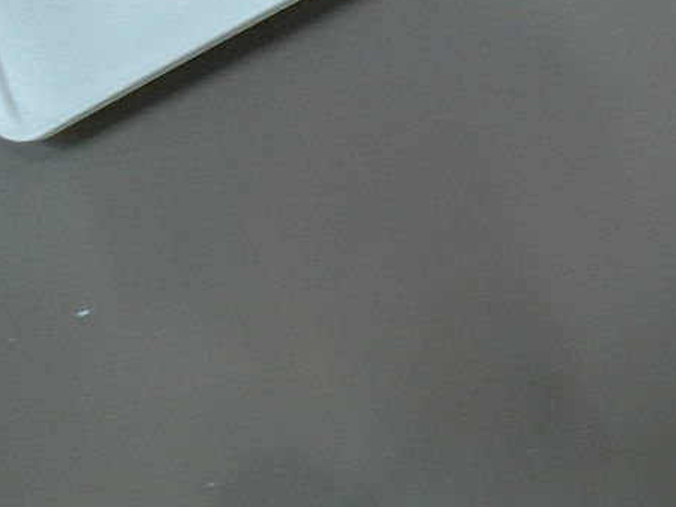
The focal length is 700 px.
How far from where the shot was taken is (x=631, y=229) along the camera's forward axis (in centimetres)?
29.4

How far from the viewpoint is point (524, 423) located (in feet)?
1.02

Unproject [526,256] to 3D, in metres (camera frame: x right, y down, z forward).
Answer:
(0.085, 0.001, 0.309)

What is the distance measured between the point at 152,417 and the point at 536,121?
24.8 cm

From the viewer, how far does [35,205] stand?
0.40 m

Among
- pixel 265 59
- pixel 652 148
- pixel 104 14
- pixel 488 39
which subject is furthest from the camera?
pixel 104 14

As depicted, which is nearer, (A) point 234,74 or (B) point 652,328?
(B) point 652,328

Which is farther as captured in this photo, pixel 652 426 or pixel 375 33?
pixel 375 33

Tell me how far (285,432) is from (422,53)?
196 millimetres

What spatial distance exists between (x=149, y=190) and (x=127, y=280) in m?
0.05

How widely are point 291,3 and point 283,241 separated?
115mm

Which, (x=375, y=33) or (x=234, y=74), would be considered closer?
(x=375, y=33)

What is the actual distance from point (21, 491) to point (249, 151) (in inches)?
9.36

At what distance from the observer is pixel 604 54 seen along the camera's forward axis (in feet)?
0.97

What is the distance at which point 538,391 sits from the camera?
0.31 m

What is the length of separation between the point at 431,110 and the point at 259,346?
0.14 meters

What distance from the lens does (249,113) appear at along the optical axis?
13.99 inches

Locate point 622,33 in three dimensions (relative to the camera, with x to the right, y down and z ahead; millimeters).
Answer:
(122, -94, 294)

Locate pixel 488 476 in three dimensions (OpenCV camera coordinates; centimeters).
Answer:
(7.0, 10.3, 31.5)

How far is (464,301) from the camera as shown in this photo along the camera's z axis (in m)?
0.32

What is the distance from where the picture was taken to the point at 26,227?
0.40 m

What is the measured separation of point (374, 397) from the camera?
0.33m

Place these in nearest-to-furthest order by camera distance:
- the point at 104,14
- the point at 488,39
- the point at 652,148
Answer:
the point at 652,148, the point at 488,39, the point at 104,14
